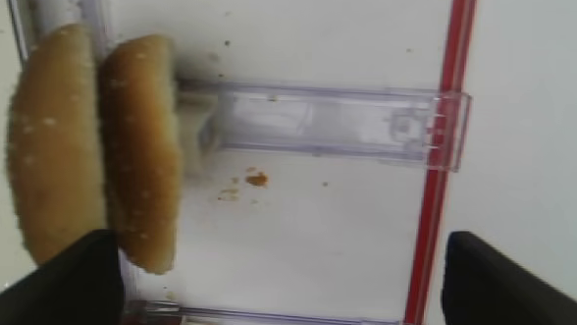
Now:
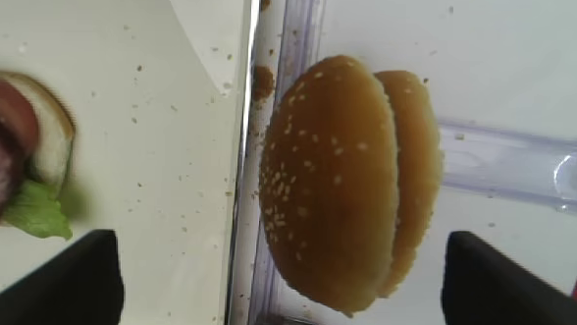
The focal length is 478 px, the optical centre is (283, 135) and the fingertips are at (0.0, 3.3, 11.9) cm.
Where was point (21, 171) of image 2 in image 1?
out of view
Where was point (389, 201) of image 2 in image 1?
[88, 178]
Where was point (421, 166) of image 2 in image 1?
[155, 135]
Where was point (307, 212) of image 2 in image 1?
[19, 196]
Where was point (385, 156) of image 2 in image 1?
[78, 130]
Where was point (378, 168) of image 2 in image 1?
[71, 144]
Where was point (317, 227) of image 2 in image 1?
[27, 210]
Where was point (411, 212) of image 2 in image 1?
[157, 184]
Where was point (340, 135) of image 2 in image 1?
[32, 111]
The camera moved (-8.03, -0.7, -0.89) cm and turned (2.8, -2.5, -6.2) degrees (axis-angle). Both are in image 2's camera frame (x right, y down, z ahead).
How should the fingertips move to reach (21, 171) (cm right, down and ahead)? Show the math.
Match in image 1: out of view, so can't triangulate
Depth by eye ≈ 24.4 cm
Right of the camera ≈ -13.2 cm
Down from the camera ≈ 1.8 cm
From the fingertips = (right, down, depth) - fingertips = (-13.2, 1.8, 24.4) - (0.0, 3.3, 11.9) = (-13.2, -1.5, 12.5) cm
Between the fingers? no
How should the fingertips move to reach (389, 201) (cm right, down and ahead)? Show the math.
Match in image 1: (88, 178)
Lens distortion: small
Without the rotation = (88, 178) rotated by (-2.8, 2.5, 6.2) degrees = (106, 181)
Parallax in x = 106 - 389 = -283 px
Pixels from centre = 106 - 283 = -177 px
Depth = (focal length * move right - pixels from centre * move ahead) / parallax = (478 * (-8.03) - (-177) * (-0.89)) / (-283) = (-3838.34 - 157.53) / (-283) = -3995.87 / (-283) = 14.1 cm
Right of the camera = (x - centre x) * depth / focal length = (389 - 283) * 14.1 / 478 = 3.1 cm
Down from the camera = (y - centre y) * depth / focal length = (201 - 135) * 14.1 / 478 = 1.9 cm
From the fingertips = (right, down, depth) - fingertips = (3.1, 1.9, 14.1) - (0.0, 3.3, 11.9) = (3.1, -1.4, 2.2) cm
Between the fingers? no
